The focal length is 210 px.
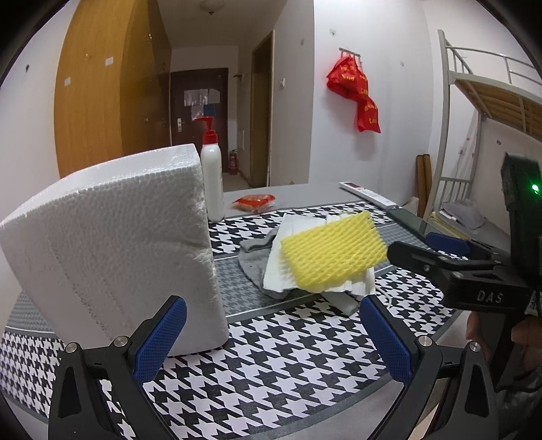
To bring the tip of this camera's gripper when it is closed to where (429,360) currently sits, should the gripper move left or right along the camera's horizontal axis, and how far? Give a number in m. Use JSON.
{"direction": "right", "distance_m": 0.058}

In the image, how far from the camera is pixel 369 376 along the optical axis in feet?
0.469

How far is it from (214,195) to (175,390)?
317 millimetres

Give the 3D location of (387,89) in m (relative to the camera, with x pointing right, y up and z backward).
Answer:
(0.973, 1.240, -1.250)

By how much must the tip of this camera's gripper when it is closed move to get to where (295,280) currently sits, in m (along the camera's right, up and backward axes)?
(0.023, -0.010, -0.074)

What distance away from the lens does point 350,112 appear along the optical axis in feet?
4.204

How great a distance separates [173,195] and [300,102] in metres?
1.585

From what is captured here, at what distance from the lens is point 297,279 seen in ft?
0.652

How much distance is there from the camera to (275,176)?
2.063 metres

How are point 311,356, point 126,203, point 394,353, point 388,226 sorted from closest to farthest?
point 394,353 → point 126,203 → point 311,356 → point 388,226

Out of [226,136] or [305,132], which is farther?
[226,136]

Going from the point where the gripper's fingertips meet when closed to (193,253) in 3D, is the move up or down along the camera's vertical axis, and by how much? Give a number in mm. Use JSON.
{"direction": "up", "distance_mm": 24}

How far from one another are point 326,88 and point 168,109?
9.485 ft

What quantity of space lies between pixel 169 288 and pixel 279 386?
0.391 ft

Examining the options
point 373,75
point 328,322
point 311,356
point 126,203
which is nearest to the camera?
point 126,203

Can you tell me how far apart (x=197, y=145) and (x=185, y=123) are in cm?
48.4

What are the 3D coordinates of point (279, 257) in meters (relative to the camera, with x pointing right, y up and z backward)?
(0.008, -0.024, -0.233)

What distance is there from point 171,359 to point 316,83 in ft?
5.055

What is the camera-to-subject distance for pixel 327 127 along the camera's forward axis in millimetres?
1295

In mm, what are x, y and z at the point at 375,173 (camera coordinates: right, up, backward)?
(911, 553, -1631)

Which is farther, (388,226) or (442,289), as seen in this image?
(388,226)

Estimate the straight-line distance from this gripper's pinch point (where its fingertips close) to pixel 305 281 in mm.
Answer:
72

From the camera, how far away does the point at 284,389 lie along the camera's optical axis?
0.140 metres

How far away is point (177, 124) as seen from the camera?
3.018 meters

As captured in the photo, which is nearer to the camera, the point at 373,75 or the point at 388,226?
the point at 388,226

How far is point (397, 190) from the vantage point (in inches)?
72.25

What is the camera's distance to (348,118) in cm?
130.1
